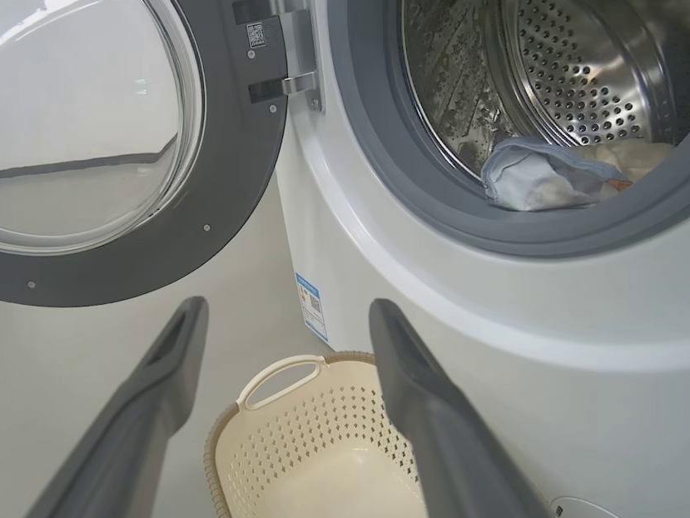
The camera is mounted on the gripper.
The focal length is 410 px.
Pixel <158, 169>: less than 200 millimetres from camera?
Answer:
no
Which lies at the greater depth: pixel <486, 13> or pixel <419, 383>?
Answer:
pixel <486, 13>
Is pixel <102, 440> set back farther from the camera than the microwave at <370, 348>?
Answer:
not found
Determine whether the gasket at <394, 151> is positioned at a distance of less than 300 millimetres from the camera.
Answer:
no
Find a hinge and give the pixel.
Answer:
<297, 45>
Now determine: the clothes at <543, 182> or pixel <576, 399>, which is farther from the camera?
Answer:
clothes at <543, 182>
